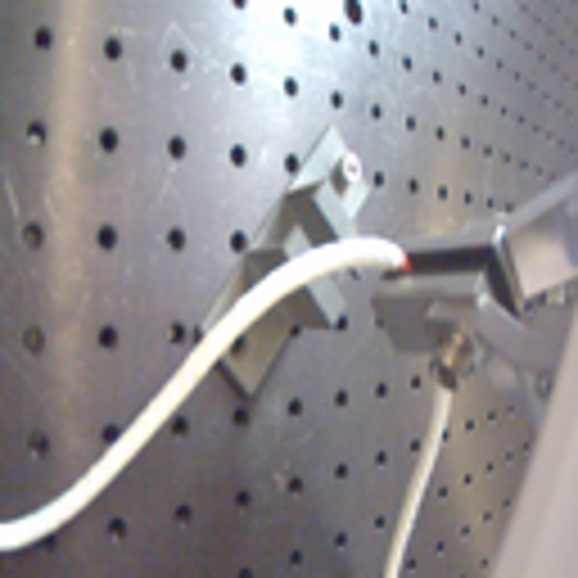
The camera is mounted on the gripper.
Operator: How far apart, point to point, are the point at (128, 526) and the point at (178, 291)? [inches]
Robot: It's about 2.4 in.
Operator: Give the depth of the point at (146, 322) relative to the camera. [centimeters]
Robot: 15.0 cm.
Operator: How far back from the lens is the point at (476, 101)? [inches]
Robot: I'd estimate 10.3 in.
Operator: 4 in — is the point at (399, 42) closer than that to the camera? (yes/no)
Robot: No.
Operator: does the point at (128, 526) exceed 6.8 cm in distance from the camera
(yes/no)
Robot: Yes.
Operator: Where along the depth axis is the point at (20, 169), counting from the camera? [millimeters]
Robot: Depth: 126 mm.
